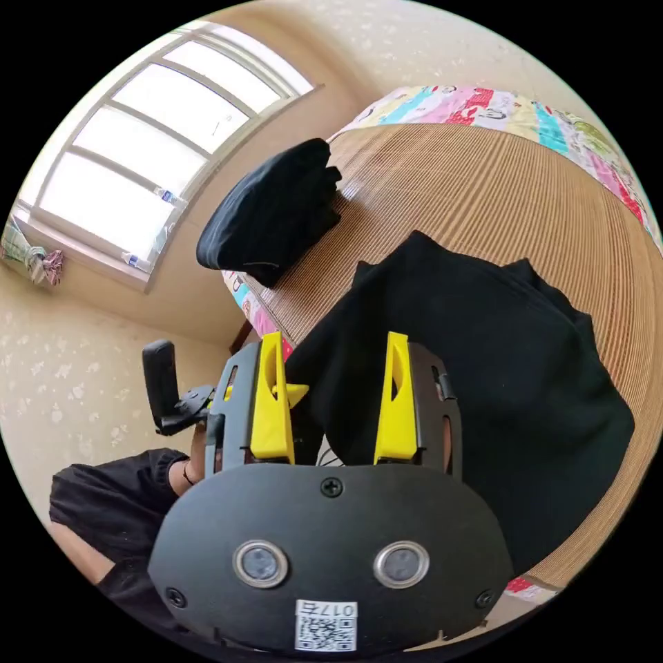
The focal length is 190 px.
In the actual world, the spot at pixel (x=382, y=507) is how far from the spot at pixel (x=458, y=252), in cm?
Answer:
26.7
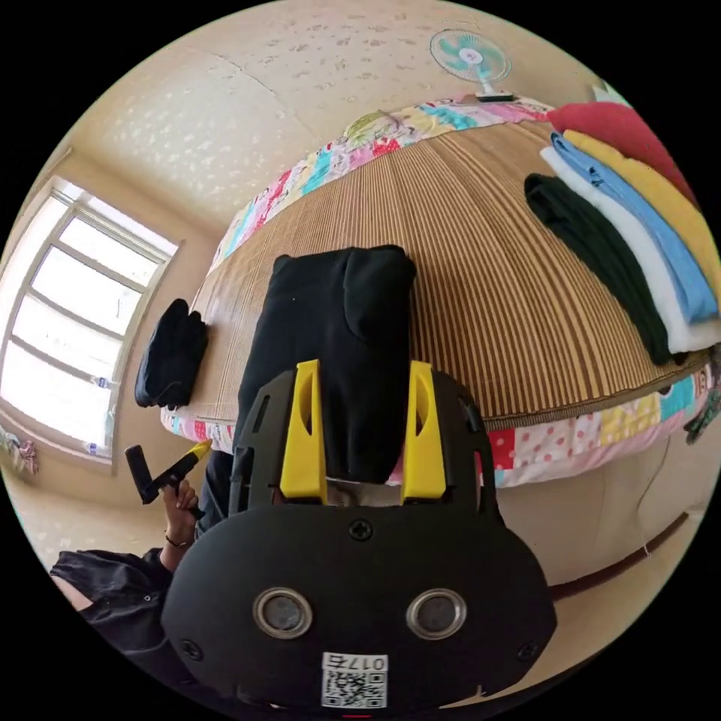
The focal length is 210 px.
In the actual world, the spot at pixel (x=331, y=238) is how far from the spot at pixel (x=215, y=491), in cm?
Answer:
72.1
